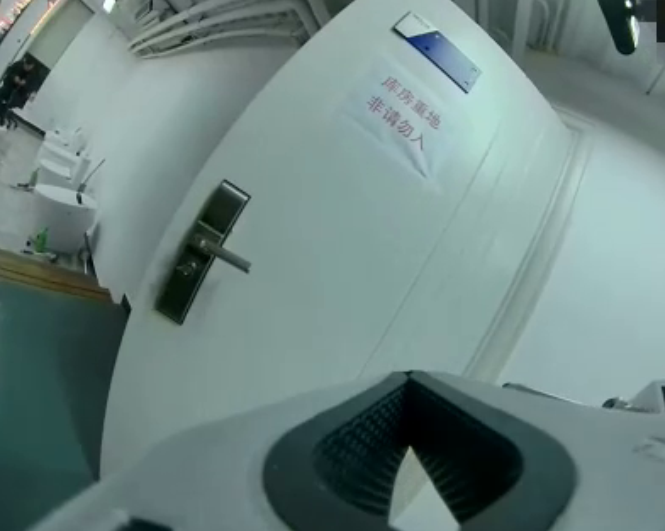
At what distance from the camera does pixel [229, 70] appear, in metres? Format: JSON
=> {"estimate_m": 1.937}
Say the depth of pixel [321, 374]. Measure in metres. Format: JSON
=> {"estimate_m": 0.634}
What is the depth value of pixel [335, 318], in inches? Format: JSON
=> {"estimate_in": 24.4}
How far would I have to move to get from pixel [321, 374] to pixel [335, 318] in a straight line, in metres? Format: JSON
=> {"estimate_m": 0.152}
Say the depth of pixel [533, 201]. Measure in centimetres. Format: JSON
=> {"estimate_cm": 65.3}
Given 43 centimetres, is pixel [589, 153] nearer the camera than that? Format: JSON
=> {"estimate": false}
